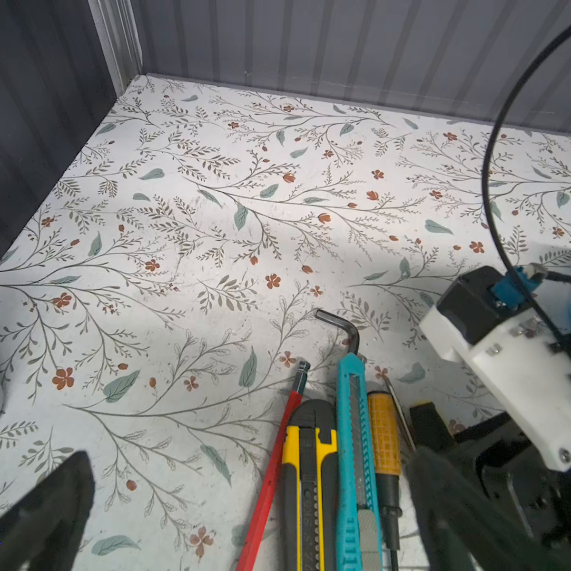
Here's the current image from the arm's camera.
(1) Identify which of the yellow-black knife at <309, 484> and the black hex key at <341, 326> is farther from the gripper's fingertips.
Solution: The black hex key
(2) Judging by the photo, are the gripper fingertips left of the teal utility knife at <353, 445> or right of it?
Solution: Left
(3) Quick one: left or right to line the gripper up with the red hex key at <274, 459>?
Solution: Right
